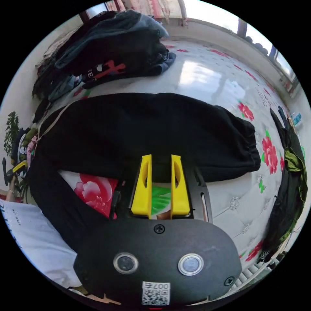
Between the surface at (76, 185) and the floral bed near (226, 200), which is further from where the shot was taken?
That's the surface at (76, 185).

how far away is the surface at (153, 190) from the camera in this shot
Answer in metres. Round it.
Around 0.18m.

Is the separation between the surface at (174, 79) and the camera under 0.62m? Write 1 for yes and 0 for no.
1

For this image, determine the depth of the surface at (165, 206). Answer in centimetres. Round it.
That's 17cm.

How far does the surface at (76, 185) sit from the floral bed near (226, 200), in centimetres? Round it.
About 41cm, straight-line.

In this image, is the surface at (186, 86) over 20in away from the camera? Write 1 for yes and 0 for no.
0

